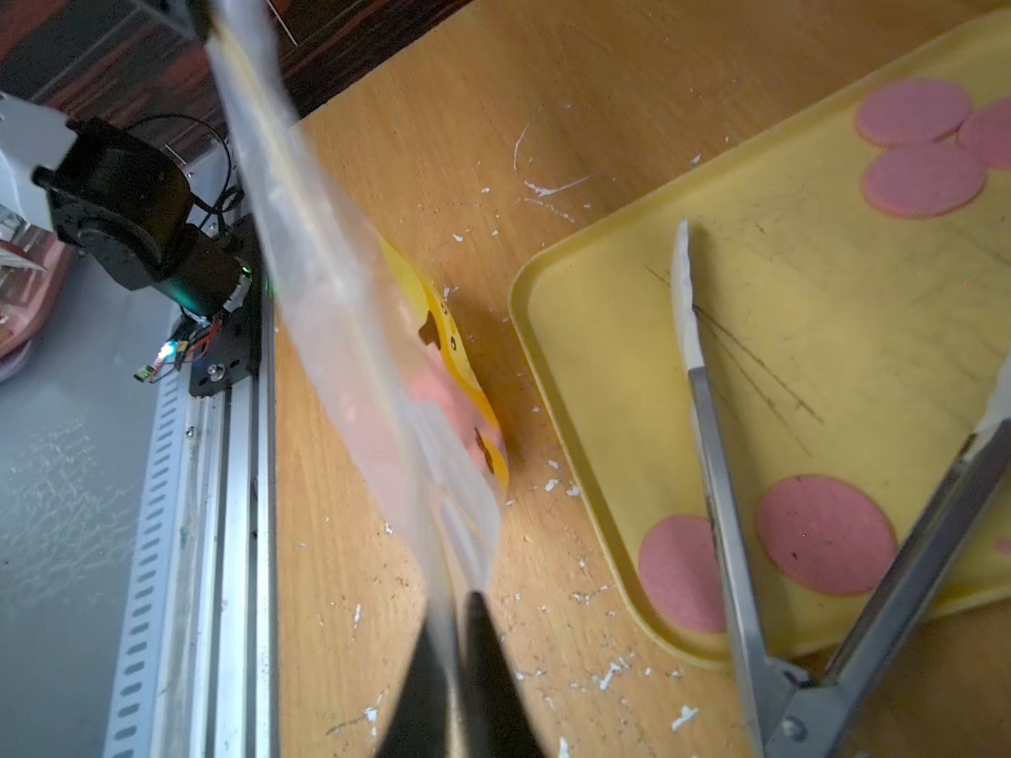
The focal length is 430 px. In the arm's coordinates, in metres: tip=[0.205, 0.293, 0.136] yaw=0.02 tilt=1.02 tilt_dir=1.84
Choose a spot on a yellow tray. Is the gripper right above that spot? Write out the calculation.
Yellow tray: at (862, 317)
Going straight down, the gripper lands at: (551, 625)
Error right in the image ≈ 0.158 m
Error up in the image ≈ 0.117 m
Image right, in the arm's axes = (cos(yaw), sin(yaw)) = (cos(0.02), sin(0.02)) = (1.000, 0.020)
Image up, in the arm's axes = (-sin(yaw), cos(yaw)) = (-0.020, 1.000)
Move = error right × image right + error up × image up = 0.158 × (1.000, 0.020) + 0.117 × (-0.020, 1.000) = (0.156, 0.120) m
New position = tip + move = (0.205, 0.293) + (0.156, 0.120) = (0.361, 0.413) m
Length of the move = √(0.156² + 0.120²) = 0.197 m
Lined up (within 0.02 m)? 0.197 ≥ 0.02, so no
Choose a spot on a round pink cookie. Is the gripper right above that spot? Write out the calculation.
Round pink cookie: at (824, 530)
Going straight down, the gripper lands at: (551, 625)
Error right in the image ≈ 0.114 m
Error up in the image ≈ 0.032 m
Image right, in the arm's axes = (cos(yaw), sin(yaw)) = (cos(0.02), sin(0.02)) = (1.000, 0.020)
Image up, in the arm's axes = (-sin(yaw), cos(yaw)) = (-0.020, 1.000)
Move = error right × image right + error up × image up = 0.114 × (1.000, 0.020) + 0.032 × (-0.020, 1.000) = (0.113, 0.034) m
New position = tip + move = (0.205, 0.293) + (0.113, 0.034) = (0.318, 0.327) m
Length of the move = √(0.113² + 0.034²) = 0.118 m
Lined up (within 0.02 m)? 0.118 ≥ 0.02, so no
